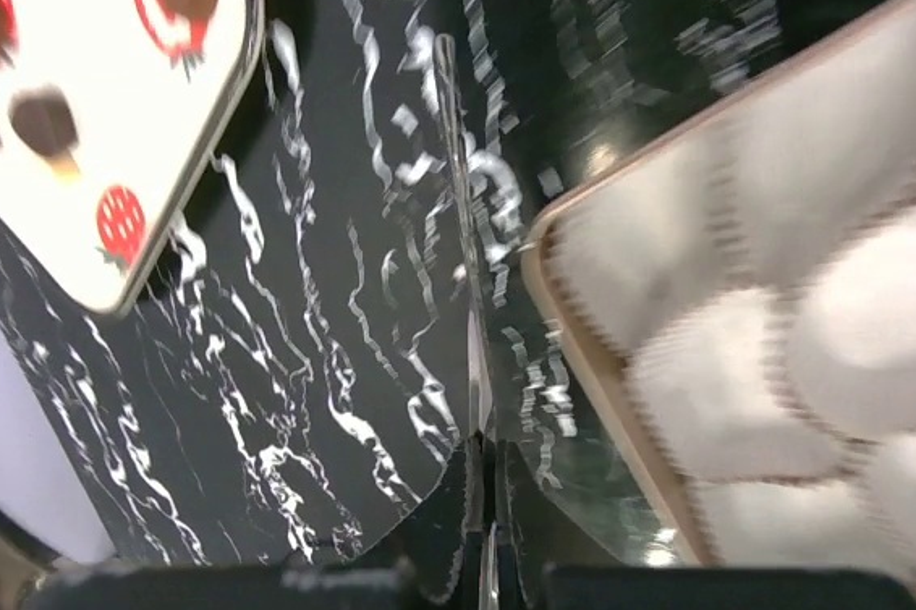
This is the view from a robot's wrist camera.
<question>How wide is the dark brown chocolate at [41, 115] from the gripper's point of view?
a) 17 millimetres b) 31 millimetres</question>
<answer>b)</answer>
